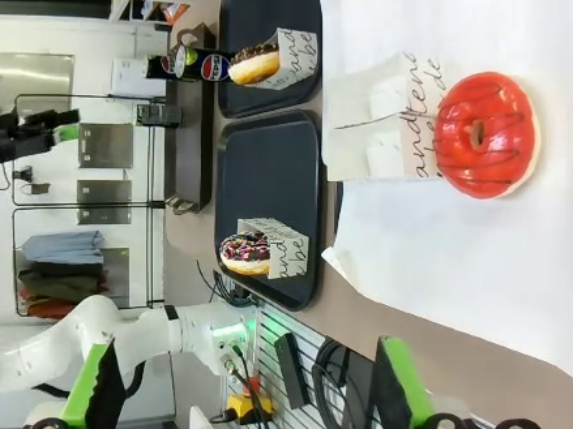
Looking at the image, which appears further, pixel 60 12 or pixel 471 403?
pixel 60 12

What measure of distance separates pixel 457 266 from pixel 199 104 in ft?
2.338

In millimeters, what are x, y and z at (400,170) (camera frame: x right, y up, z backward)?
(90, 35, -367)

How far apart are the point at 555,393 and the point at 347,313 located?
269mm

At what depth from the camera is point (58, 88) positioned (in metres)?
3.764

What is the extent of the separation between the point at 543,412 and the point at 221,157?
682 mm

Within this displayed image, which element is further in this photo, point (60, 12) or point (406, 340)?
point (60, 12)

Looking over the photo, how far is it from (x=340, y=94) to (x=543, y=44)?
22.7 cm

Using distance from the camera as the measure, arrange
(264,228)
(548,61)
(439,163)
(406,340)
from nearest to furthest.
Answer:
(548,61) < (439,163) < (406,340) < (264,228)

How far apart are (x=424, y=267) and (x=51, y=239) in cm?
419.9

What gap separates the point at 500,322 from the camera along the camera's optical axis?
331 mm

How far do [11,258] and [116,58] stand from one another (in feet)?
6.877

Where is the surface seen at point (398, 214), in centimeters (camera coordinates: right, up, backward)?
(10.4, 0.0, -42.8)

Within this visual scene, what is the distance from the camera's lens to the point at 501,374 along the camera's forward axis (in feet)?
1.132

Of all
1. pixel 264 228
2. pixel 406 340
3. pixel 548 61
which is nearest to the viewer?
pixel 548 61

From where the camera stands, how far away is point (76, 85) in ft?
12.590

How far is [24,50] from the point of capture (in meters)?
3.571

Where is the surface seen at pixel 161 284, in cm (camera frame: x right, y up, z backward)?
(-122.0, -69.3, -448.2)

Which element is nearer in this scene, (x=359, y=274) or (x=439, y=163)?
(x=439, y=163)

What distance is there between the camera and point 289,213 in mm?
645

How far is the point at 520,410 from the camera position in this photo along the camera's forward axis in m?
0.324

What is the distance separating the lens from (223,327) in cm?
108.8

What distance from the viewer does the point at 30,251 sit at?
12.665ft
